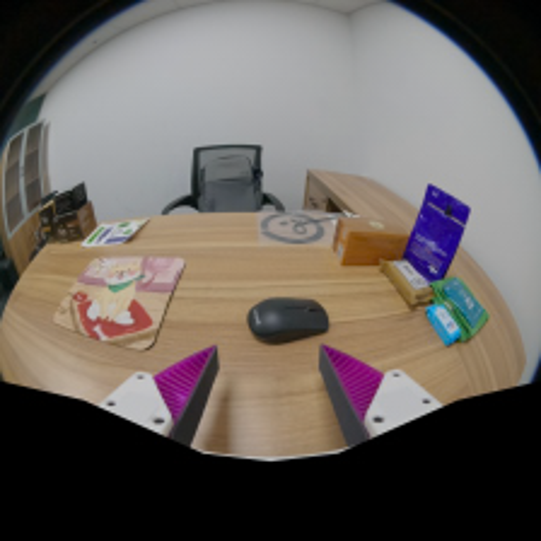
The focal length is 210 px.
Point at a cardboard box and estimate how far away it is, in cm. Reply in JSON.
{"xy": [358, 240], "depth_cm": 36.8}
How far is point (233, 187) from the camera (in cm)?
104.2
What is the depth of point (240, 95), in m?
1.135
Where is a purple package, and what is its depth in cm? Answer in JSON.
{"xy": [435, 233], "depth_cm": 34.0}
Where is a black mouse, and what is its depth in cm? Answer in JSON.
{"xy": [278, 320], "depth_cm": 25.3}
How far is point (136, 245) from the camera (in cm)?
42.6
